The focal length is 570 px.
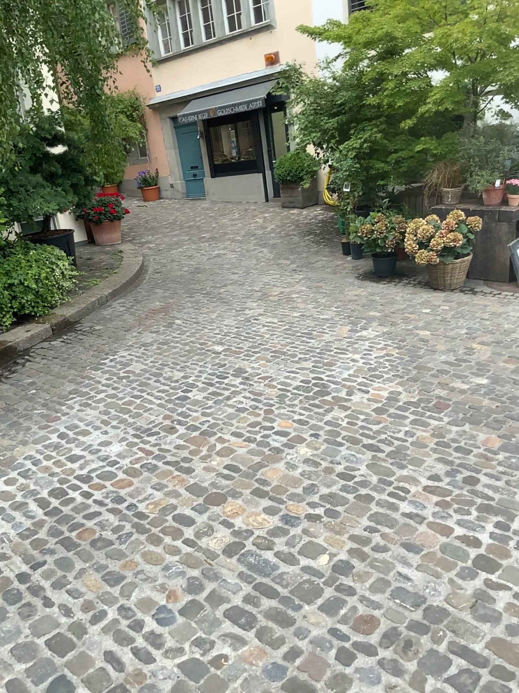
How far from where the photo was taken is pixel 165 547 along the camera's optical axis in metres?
2.42

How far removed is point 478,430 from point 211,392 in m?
1.73

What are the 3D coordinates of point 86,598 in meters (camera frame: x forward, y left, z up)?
(2.17, 0.65, -0.98)

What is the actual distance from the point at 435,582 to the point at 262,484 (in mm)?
970

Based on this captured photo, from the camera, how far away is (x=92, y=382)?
171 inches

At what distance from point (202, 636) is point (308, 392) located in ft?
6.59

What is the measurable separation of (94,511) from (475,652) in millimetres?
1718

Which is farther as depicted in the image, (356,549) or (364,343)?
(364,343)

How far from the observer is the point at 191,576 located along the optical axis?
2.24 m

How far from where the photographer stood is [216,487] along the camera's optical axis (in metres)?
2.82

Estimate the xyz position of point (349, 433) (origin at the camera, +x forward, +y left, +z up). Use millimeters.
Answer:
(3227, -508, -529)

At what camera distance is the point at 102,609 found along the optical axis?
6.94ft

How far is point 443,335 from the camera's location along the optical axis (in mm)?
4484

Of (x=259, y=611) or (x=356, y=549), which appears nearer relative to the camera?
(x=259, y=611)

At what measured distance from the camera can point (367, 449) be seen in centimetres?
304

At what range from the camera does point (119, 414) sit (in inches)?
147

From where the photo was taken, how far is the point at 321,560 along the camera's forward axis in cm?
226

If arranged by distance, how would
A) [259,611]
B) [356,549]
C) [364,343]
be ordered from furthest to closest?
1. [364,343]
2. [356,549]
3. [259,611]

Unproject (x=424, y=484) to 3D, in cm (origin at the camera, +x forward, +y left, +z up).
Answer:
(268, -78, -68)

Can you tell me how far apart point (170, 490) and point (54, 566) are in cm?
65

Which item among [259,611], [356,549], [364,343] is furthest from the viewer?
[364,343]

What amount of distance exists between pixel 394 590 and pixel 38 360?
12.5 ft
